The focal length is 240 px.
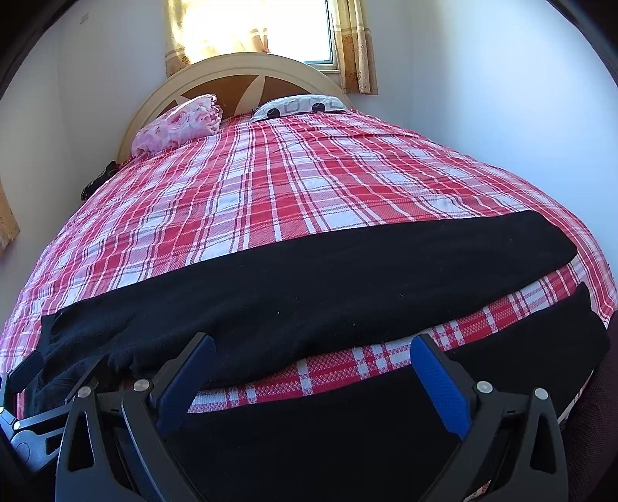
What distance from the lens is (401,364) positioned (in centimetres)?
16.7

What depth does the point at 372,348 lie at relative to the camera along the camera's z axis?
0.18m

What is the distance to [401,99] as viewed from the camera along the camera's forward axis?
1.59m

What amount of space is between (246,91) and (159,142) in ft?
2.48

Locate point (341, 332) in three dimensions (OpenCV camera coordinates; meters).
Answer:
(0.024, 0.053, 0.184)

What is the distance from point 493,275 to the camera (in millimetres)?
212

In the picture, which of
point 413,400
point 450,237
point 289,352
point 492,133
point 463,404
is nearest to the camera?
point 463,404

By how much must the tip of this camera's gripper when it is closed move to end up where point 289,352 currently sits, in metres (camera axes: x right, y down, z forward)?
(-0.018, 0.029, 0.044)

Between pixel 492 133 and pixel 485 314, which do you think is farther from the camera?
pixel 492 133

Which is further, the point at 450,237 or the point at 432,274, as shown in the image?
the point at 450,237

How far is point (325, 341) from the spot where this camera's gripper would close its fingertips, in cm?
5.7

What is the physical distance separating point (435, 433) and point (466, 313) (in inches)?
4.56

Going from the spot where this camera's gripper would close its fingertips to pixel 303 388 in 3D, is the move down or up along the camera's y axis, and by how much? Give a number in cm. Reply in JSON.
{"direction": "down", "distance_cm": 5.5}

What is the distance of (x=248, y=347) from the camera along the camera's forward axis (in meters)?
0.18

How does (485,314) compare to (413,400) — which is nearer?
(413,400)

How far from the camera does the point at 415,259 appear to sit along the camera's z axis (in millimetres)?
240

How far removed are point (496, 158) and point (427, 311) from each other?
1.67 metres

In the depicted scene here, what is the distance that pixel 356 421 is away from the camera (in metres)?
0.14

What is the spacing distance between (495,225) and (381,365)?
28.5cm

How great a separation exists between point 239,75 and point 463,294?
1779 millimetres

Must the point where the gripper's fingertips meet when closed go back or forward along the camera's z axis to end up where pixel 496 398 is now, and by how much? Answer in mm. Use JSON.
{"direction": "back", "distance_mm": 73}

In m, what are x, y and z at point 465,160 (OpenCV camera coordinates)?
(0.457, -0.314, 0.550)

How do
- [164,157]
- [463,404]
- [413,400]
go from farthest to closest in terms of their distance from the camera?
[164,157] → [413,400] → [463,404]

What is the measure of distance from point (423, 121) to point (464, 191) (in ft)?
5.91

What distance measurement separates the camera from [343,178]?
443 millimetres

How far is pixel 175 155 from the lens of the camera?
0.83 m

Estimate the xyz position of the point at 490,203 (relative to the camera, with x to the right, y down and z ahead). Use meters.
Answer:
(0.333, -0.116, 0.340)
